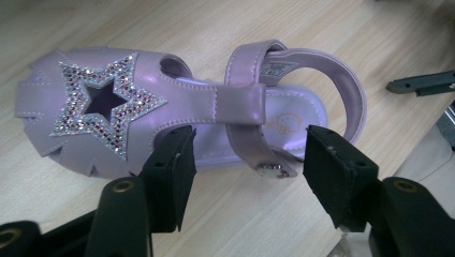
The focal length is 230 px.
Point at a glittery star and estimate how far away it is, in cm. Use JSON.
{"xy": [86, 119], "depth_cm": 10.2}
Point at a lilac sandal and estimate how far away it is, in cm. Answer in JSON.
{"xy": [104, 97], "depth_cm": 10.5}
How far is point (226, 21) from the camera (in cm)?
16.6
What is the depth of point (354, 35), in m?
0.192
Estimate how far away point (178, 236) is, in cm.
14.6
